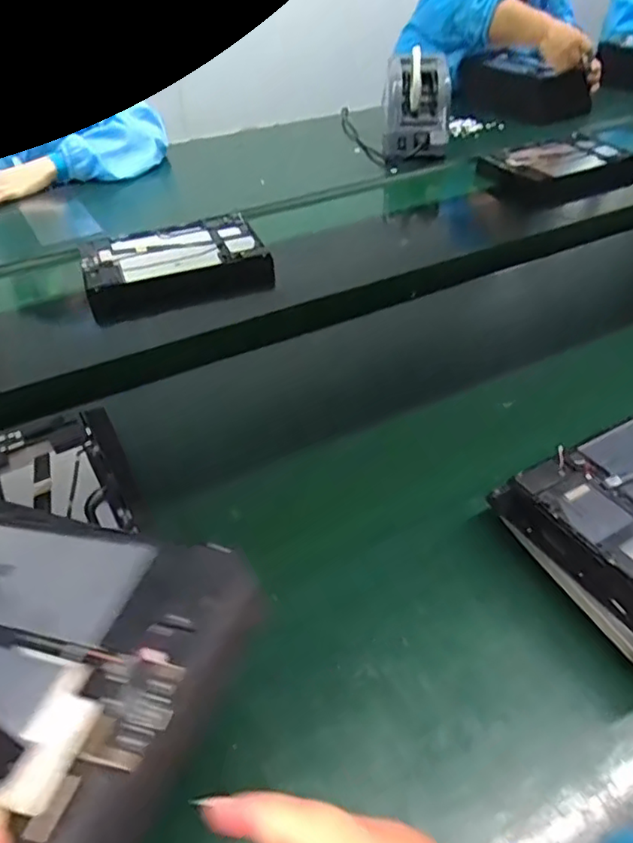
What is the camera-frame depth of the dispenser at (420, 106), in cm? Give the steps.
Opposite edges: (419, 47), (414, 160)
True size parallel to the image plane ≈ 21.7 cm
Size in pixels = √((419 - 414)² + (160 - 47)²) = 113 px
Focal length ≈ 600 px
Distance = focal length · true size / size in pixels = 600 · 21.7 / 113 = 115.2 cm
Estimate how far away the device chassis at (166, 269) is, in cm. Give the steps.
Opposite edges: (84, 288), (267, 248)
True size parallel to the image plane ≈ 26.6 cm
Size in pixels = √((267 - 84)² + (288 - 248)²) = 187 px
Distance = focal length · true size / size in pixels = 600 · 26.6 / 187 = 85.3 cm
